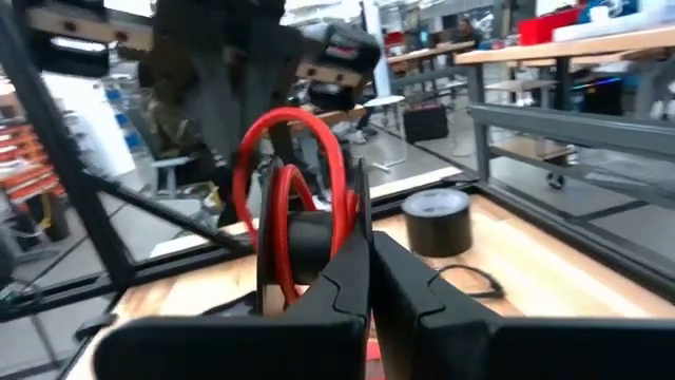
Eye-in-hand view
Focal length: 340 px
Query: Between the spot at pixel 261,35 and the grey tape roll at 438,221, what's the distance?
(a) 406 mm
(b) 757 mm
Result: a
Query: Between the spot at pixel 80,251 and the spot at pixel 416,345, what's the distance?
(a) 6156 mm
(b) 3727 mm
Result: b
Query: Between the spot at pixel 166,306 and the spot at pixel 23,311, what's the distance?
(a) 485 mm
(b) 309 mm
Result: b
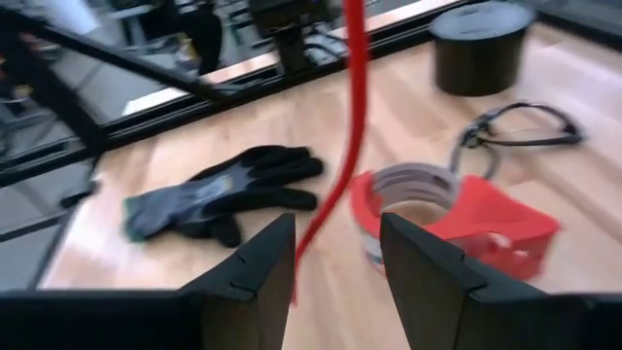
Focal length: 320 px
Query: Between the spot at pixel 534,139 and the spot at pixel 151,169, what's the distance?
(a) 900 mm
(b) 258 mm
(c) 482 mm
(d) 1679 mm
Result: c
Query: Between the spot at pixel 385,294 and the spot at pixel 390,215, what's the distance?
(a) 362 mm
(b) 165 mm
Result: b
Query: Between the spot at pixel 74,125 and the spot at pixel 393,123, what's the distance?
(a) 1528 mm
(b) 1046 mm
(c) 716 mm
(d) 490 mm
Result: d
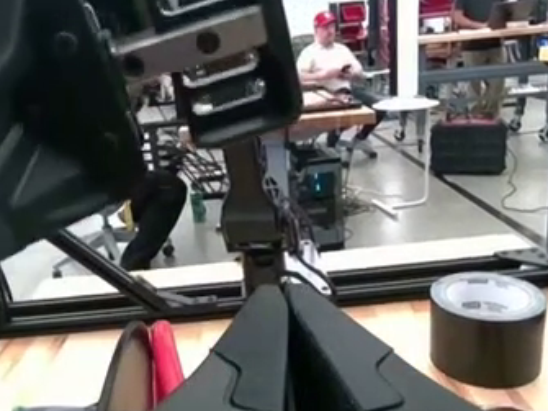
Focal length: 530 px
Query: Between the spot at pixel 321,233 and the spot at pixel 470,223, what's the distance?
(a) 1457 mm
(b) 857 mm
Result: b
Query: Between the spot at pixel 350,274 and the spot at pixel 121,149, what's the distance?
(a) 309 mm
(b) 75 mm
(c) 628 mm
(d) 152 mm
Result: c
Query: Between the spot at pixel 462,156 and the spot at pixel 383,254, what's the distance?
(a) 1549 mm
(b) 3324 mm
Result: b
